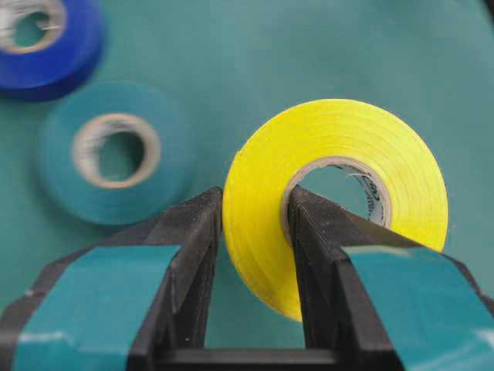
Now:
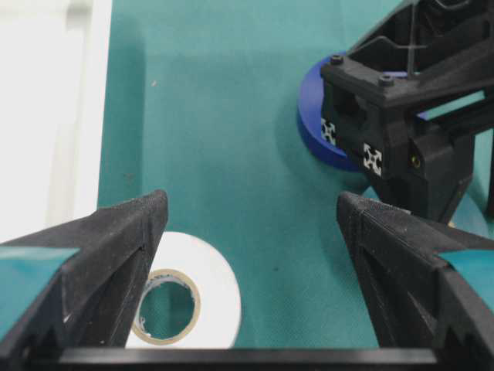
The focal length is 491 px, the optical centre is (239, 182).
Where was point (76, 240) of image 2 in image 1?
on the gripper
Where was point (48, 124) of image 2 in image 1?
out of view
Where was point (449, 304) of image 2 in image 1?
on the gripper
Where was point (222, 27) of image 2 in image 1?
out of view
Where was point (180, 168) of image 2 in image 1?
out of view
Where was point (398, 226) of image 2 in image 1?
on the gripper
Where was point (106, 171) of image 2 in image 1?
out of view
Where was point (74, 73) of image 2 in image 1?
out of view
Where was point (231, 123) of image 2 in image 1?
out of view
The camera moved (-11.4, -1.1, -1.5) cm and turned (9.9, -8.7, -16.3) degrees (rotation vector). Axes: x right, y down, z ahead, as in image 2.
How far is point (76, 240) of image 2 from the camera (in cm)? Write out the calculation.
Same point in image 1: it moves with the camera, so can't triangulate
Depth ≈ 11.1 cm
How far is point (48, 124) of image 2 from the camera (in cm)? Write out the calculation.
Same point in image 1: out of view, so can't triangulate
Depth ≈ 30.0 cm
